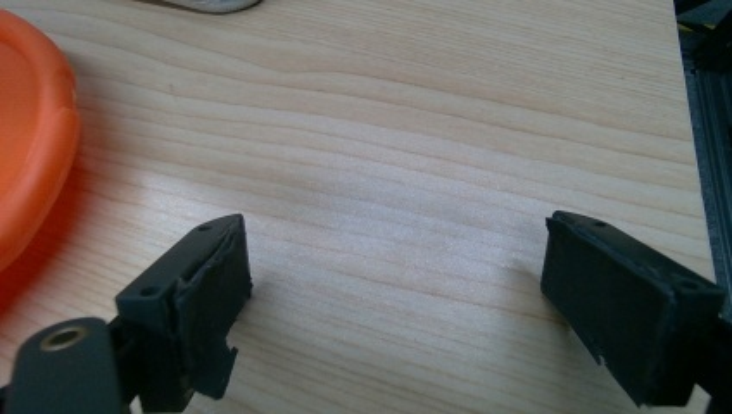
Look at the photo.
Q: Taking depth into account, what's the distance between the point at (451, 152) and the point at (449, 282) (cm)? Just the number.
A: 4.4
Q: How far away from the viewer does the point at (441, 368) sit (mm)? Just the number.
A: 93
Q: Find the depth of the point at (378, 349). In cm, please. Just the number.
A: 9.5
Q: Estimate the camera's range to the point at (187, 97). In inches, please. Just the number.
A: 5.3
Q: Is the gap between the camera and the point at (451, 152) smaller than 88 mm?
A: no
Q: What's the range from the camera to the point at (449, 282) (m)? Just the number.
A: 0.103
